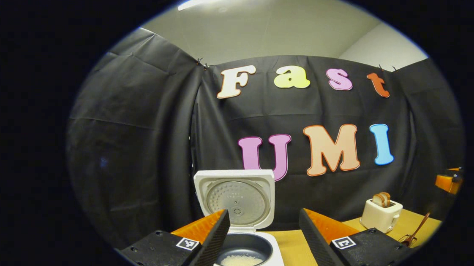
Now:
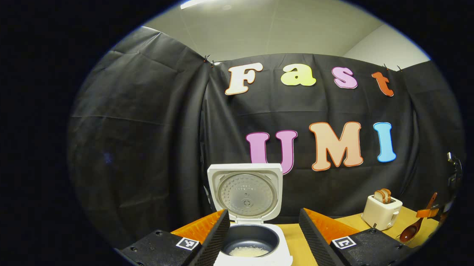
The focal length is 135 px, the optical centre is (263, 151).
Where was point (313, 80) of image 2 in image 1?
[307, 82]
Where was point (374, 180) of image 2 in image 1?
[372, 183]
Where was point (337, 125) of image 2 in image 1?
[332, 128]
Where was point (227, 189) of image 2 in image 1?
[216, 197]
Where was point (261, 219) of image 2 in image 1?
[253, 227]
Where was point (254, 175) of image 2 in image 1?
[243, 183]
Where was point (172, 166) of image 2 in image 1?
[162, 171]
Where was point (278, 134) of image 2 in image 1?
[271, 139]
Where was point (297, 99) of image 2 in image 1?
[291, 102]
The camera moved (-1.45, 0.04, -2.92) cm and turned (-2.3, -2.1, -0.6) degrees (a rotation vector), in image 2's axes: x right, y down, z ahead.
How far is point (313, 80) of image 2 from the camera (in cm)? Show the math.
In image 1: (307, 82)
Lens distortion: too large to triangulate
Estimated depth ≈ 72.9 cm
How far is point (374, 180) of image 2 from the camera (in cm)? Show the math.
In image 1: (372, 183)
Lens distortion: too large to triangulate
Estimated depth ≈ 60.2 cm
